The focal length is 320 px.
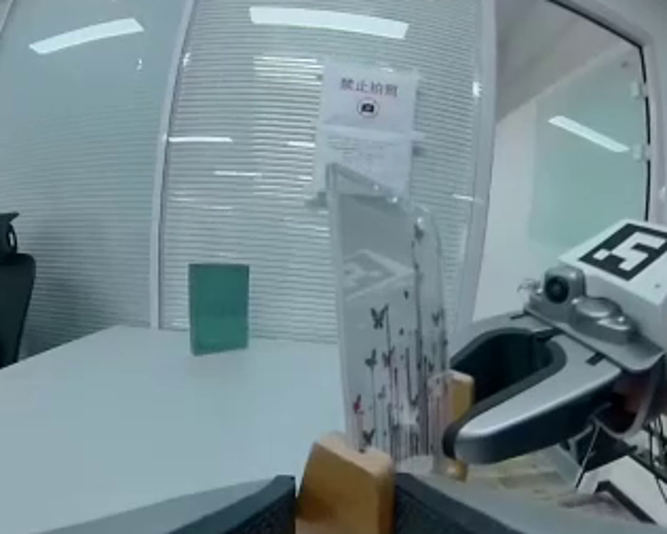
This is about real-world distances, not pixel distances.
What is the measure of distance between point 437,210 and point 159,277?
1025 mm

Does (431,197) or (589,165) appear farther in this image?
(589,165)

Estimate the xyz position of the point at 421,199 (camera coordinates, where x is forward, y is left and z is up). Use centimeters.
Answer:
(110.4, -30.5, 24.3)

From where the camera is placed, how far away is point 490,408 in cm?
13.2

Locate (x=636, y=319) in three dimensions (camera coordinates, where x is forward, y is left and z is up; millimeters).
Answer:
(133, -168, -23)

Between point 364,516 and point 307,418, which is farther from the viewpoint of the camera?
point 307,418

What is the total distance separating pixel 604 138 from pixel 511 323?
1840 millimetres

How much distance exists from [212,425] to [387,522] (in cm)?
51.2

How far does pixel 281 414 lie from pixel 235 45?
1251 mm

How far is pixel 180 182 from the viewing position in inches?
42.81

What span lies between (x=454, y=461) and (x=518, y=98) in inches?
76.47

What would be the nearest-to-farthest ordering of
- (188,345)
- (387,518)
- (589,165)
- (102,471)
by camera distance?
(387,518) < (102,471) < (188,345) < (589,165)

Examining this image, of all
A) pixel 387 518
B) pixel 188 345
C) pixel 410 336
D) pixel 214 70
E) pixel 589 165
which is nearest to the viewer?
pixel 387 518

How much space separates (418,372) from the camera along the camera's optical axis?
12.2 cm

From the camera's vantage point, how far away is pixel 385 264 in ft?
0.379

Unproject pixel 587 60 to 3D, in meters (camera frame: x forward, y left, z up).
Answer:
(1.375, -1.386, 1.228)

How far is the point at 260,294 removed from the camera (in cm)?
110.3

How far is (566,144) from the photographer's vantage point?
147.3 cm

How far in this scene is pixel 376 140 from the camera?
3.548ft

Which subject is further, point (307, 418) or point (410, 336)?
point (307, 418)

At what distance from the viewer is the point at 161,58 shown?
1068 mm

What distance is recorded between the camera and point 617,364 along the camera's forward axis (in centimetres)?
12.6

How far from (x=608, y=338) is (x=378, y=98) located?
1.132 meters
